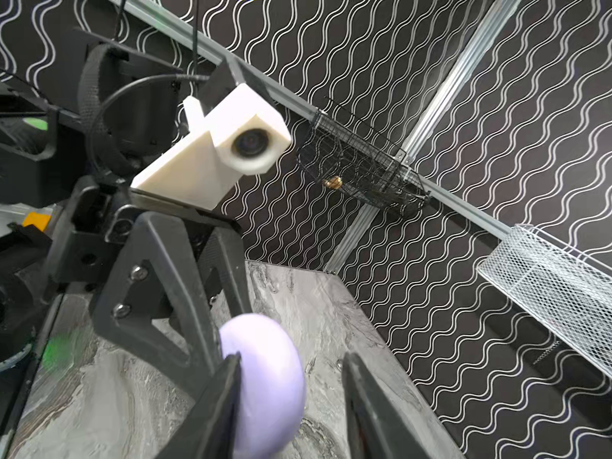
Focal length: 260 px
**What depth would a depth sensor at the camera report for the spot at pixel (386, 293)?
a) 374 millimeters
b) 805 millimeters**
b

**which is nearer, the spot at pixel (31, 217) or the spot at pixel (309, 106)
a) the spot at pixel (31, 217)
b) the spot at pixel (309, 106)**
a

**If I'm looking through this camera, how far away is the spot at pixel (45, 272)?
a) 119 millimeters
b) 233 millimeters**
a

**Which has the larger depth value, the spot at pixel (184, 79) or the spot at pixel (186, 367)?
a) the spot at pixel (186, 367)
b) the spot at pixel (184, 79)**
b

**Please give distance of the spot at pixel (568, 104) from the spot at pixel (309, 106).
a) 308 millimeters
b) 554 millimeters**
b

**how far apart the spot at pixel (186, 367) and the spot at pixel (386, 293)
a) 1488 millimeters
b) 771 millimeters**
b

